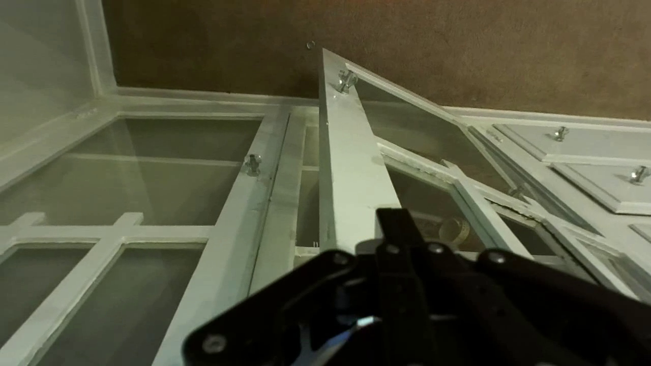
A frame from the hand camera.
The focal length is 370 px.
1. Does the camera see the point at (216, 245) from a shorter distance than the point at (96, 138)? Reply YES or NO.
YES
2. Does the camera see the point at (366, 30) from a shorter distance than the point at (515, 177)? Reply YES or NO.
NO
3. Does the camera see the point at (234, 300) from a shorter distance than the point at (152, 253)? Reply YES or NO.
YES
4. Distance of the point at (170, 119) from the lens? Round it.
Somewhere near 97 centimetres.
